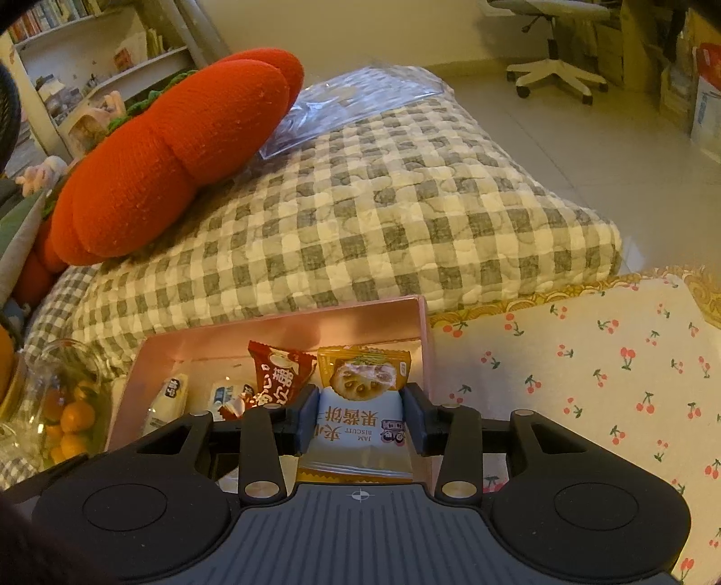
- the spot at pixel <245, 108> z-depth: 9.5 inches.
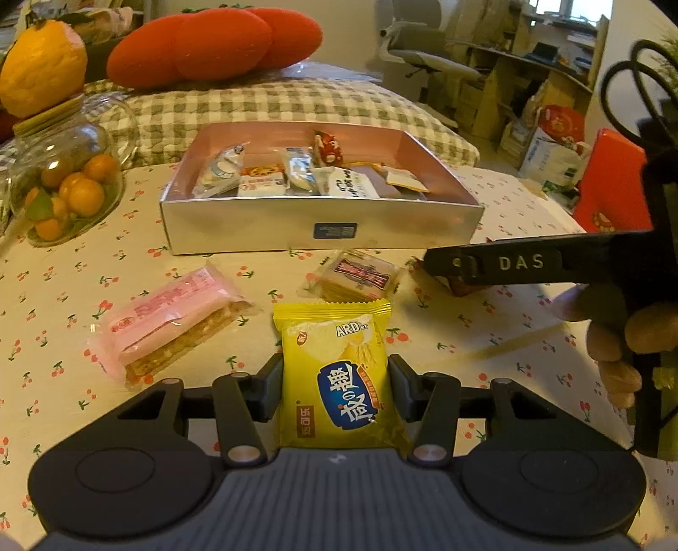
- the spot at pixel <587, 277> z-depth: 4.0 inches.
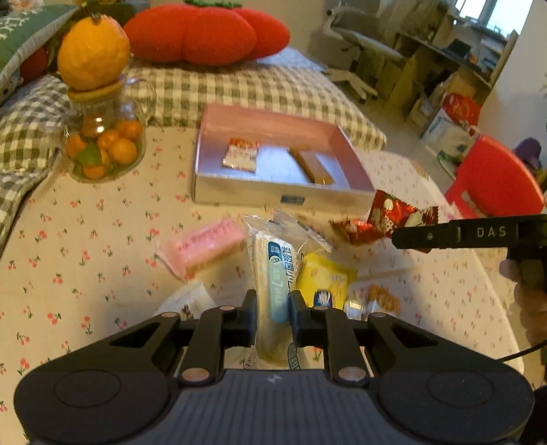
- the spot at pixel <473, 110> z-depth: 49.7 inches.
